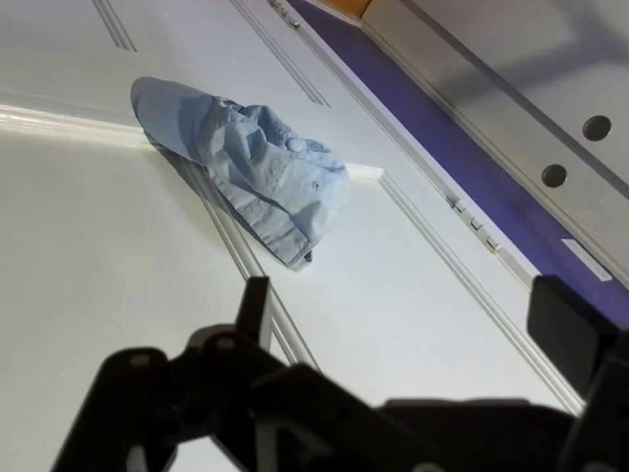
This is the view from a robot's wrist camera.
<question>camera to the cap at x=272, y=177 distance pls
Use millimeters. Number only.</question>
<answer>442</answer>
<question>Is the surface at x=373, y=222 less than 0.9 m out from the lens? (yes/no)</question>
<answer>yes</answer>
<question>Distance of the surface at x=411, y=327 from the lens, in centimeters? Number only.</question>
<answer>53.9</answer>
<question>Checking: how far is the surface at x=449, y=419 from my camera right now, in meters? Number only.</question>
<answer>0.092</answer>
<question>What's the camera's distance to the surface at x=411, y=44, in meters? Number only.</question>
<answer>1.530</answer>
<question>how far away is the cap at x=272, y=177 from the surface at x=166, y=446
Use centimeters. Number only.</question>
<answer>34.6</answer>
